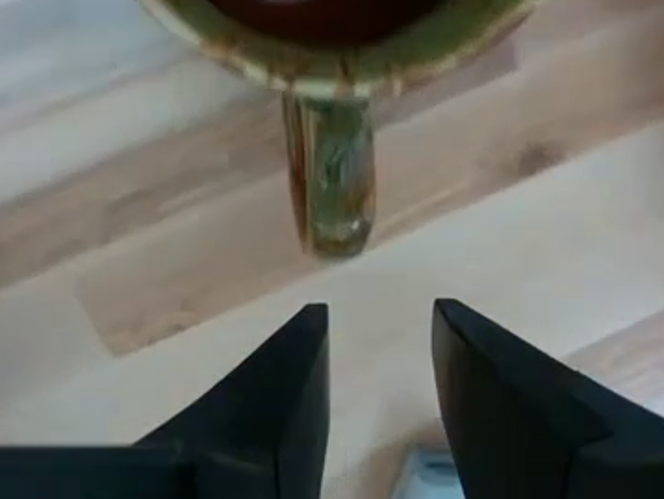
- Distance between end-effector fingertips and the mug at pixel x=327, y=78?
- The mug at pixel x=327, y=78 is 47 millimetres away.
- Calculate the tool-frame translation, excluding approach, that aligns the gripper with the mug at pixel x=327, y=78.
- Move the gripper 9 millimetres left and 43 millimetres up.
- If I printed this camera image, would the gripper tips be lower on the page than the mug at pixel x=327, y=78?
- Yes.
